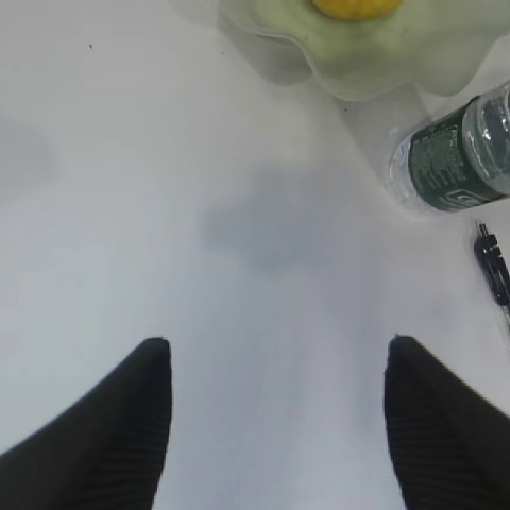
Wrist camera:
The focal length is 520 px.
[INFO] the plate at (408, 54) offset from gripper (L/R): 8.9 cm to the right.
[INFO] the plate at (408, 54) along-axis offset from fingertips: 27.6 cm.
[INFO] the bottle at (504, 149) left or right of hand: Right.
[INFO] remaining gripper advance to the bottle at (504, 149): 16.1 cm.
